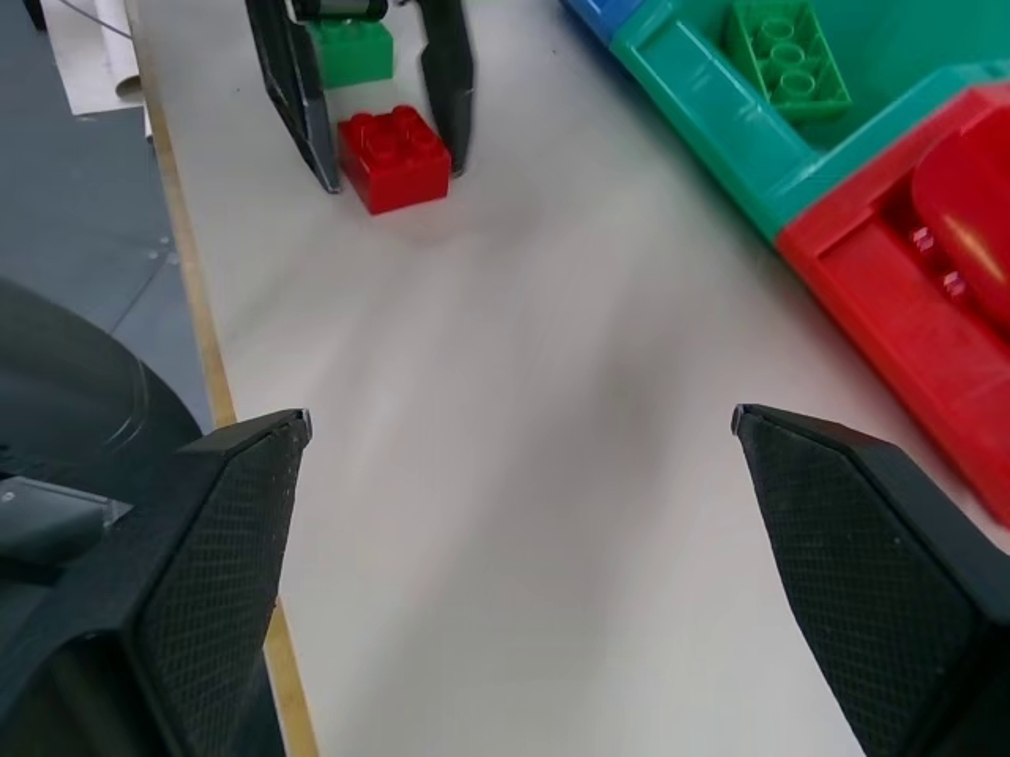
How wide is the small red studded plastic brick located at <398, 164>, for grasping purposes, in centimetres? Approx. 4.0 centimetres.
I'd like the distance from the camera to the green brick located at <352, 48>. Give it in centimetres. Approx. 25.1 centimetres.
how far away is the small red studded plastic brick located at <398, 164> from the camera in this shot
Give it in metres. Approx. 0.220 metres.
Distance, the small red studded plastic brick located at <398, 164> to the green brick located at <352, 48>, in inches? Approx. 2.7 inches.
